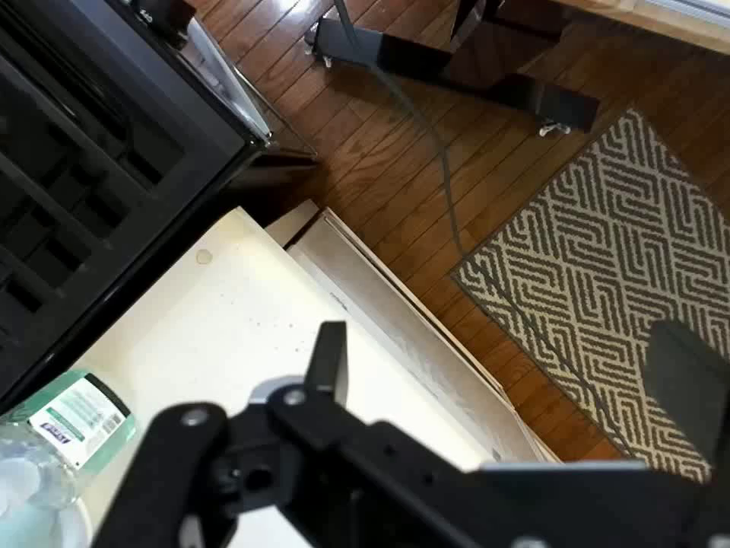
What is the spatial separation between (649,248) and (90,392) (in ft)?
4.220

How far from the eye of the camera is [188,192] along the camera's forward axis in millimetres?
424

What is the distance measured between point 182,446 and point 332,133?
1.229 m

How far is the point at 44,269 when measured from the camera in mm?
458

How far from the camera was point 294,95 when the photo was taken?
49.73 inches

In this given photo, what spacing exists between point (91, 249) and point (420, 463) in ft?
1.355

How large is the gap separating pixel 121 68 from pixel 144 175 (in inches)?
3.05

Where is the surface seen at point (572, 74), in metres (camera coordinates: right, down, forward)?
(0.476, -0.458, 1.258)

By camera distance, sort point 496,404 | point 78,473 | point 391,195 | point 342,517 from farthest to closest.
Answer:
point 391,195 > point 496,404 > point 78,473 > point 342,517

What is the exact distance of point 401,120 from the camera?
1272 millimetres

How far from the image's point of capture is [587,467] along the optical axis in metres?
0.096

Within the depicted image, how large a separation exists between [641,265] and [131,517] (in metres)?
1.448

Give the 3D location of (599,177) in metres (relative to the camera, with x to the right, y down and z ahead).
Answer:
(0.557, -0.229, 1.300)

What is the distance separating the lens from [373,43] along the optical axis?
112.7 cm

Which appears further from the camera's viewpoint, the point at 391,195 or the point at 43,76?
the point at 391,195

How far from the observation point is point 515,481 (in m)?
0.092

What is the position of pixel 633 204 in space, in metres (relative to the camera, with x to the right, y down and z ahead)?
(0.647, -0.168, 1.313)

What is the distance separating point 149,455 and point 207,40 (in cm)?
53.2

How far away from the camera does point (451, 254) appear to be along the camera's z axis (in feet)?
4.381

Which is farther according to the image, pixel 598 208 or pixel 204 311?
pixel 598 208

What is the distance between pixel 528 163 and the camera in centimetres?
129.2

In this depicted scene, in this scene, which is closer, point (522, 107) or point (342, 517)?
point (342, 517)

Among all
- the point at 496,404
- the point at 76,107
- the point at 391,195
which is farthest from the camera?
the point at 391,195
